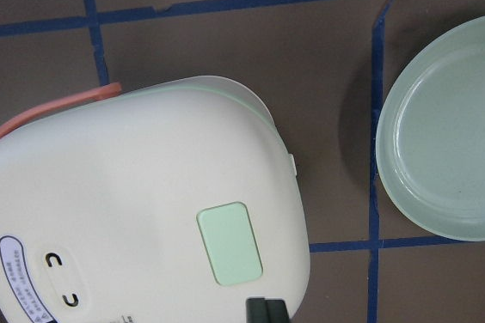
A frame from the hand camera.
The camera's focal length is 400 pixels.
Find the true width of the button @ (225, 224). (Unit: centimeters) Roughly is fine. about 3 centimeters
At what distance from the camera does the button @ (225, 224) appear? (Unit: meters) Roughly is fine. about 0.21 meters
